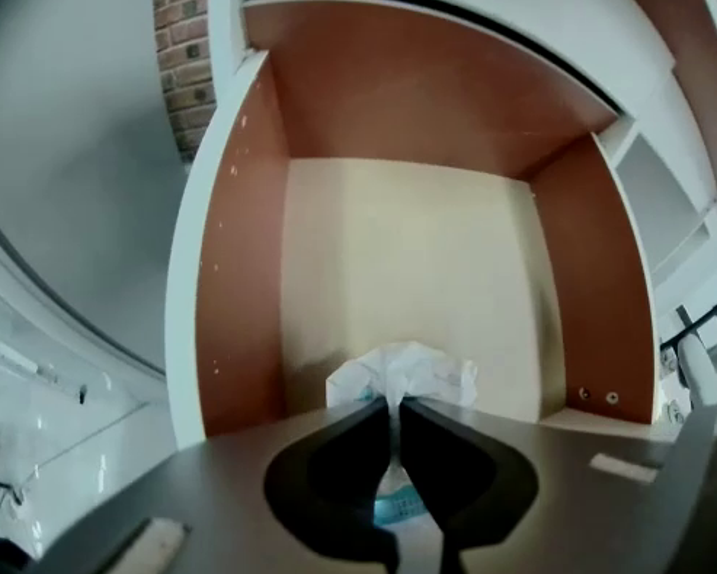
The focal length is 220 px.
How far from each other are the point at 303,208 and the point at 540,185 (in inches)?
10.00

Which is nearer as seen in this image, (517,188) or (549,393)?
(549,393)

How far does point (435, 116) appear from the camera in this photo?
0.14m

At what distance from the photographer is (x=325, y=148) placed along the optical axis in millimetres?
181

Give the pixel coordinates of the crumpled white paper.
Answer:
(403, 374)

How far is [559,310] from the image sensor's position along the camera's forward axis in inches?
6.65

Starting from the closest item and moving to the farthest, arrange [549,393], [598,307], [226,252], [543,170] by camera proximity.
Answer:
1. [226,252]
2. [598,307]
3. [549,393]
4. [543,170]

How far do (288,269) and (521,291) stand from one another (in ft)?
0.68

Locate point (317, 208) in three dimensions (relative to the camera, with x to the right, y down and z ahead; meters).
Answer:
(-0.034, -0.065, 0.177)

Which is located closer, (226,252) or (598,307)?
(226,252)

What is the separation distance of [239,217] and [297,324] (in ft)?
0.28

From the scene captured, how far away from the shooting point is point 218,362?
8.2 cm

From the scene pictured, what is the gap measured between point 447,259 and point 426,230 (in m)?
0.03

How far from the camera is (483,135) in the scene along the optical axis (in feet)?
0.51

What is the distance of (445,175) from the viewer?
0.19 metres

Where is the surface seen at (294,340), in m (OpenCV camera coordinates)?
(-0.048, 0.039, 0.158)

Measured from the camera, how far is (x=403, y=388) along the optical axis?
0.10 metres

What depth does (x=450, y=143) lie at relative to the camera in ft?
0.56
